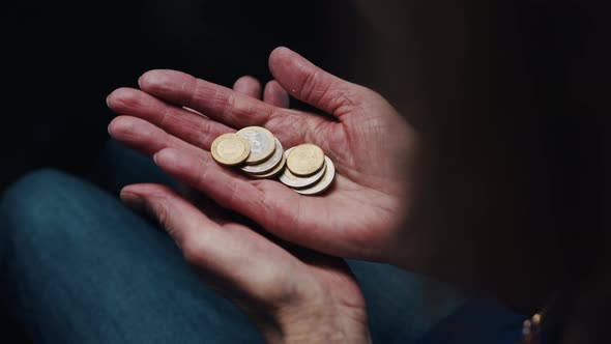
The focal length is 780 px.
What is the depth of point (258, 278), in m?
0.363
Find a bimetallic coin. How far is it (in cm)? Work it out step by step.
Location: (297, 179)
Endpoints: (281, 174), (319, 179)
Span in the image = √((319 − 281)² + (179 − 174)²) = 38 px
Real span ≈ 2.2 cm
Depth = focal length × real span ÷ span in the image = 780 × 2.2 ÷ 38 = 45.2 cm
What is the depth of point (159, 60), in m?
0.604
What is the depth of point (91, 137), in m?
0.576
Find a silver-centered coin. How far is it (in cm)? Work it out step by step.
Location: (267, 163)
Endpoints: (251, 173), (283, 149)
Span in the image = √((283 − 251)² + (173 − 149)²) = 40 px
Real span ≈ 2.2 cm
Depth = focal length × real span ÷ span in the image = 780 × 2.2 ÷ 40 = 42.9 cm
